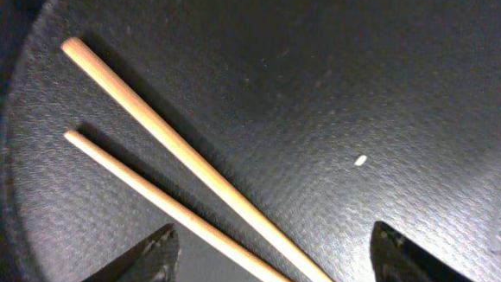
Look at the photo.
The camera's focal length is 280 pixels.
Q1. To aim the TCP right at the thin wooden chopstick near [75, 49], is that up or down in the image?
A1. up

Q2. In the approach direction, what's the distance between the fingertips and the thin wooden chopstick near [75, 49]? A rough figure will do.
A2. about 2 inches

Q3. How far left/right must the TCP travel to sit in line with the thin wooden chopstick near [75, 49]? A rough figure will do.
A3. left: 3 inches

